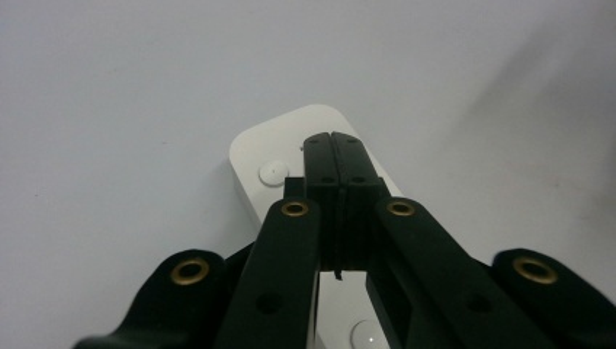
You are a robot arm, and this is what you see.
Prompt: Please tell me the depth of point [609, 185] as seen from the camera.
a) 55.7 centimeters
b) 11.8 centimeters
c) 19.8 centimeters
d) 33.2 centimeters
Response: c) 19.8 centimeters

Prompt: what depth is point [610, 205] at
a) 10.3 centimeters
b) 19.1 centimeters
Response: b) 19.1 centimeters

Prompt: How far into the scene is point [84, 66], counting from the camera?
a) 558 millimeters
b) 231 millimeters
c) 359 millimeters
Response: b) 231 millimeters

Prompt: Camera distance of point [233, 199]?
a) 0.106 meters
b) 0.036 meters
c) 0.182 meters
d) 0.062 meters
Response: c) 0.182 meters

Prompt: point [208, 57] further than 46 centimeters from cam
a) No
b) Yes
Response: a) No

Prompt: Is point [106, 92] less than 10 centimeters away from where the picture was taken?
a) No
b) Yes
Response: a) No

